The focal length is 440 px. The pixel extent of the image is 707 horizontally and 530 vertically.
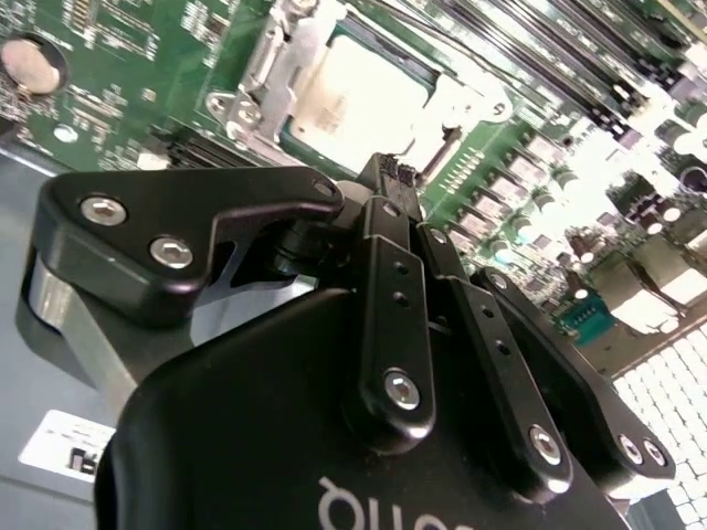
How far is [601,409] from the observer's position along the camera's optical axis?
9.7 centimetres

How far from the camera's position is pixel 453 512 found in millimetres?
63

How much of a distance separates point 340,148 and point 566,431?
12.6cm

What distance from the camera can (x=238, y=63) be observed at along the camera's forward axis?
0.166 m

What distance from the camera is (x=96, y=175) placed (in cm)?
8.0

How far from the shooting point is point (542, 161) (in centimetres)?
18.0

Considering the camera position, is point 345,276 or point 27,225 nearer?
point 345,276

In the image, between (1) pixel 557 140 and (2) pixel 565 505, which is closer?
(2) pixel 565 505

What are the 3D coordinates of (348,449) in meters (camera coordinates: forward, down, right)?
(0.064, 0.027, 0.000)

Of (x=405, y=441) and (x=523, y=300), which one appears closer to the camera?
(x=405, y=441)

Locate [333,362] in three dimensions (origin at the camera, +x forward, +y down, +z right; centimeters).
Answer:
(7.7, 1.7, -0.3)

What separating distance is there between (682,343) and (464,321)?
14.9 centimetres

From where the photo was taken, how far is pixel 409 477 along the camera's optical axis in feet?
0.212

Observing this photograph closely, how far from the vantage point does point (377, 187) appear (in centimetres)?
15.1

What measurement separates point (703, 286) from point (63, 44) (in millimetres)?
275

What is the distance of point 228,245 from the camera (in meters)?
0.099

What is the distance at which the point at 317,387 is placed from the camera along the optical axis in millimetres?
71

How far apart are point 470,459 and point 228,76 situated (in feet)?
0.519

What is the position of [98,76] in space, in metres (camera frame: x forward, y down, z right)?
(0.172, -0.074, -0.100)

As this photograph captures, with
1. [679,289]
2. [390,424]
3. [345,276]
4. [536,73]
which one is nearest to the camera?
[390,424]

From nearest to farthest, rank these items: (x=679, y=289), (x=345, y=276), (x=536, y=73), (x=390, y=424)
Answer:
(x=390, y=424) < (x=345, y=276) < (x=536, y=73) < (x=679, y=289)

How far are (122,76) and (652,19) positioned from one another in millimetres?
195

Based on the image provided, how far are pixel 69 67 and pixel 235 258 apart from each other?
0.437 feet
